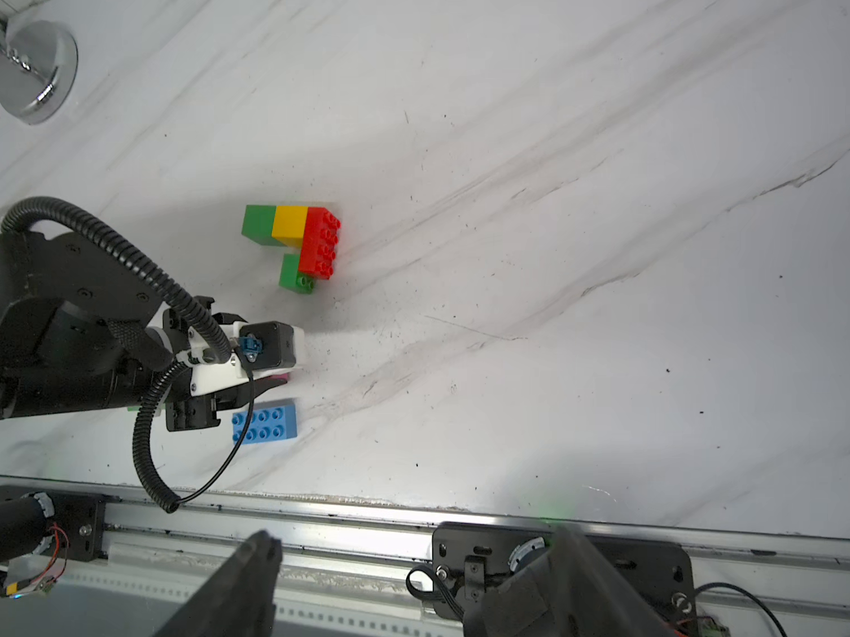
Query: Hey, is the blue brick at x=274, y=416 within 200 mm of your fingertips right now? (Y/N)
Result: N
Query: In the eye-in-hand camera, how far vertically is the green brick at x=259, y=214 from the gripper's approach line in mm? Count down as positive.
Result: -16
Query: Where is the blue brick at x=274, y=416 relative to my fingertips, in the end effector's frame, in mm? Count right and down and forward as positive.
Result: (-144, 149, 243)
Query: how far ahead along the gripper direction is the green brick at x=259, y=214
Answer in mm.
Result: 350
